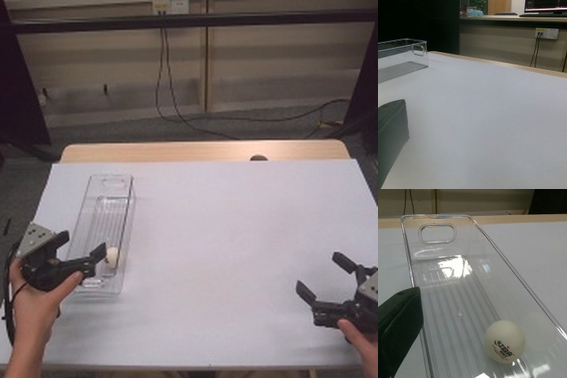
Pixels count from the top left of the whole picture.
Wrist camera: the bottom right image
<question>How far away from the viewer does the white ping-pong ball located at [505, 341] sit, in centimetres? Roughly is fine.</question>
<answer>15</answer>
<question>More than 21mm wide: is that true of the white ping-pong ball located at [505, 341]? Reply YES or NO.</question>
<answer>YES.</answer>
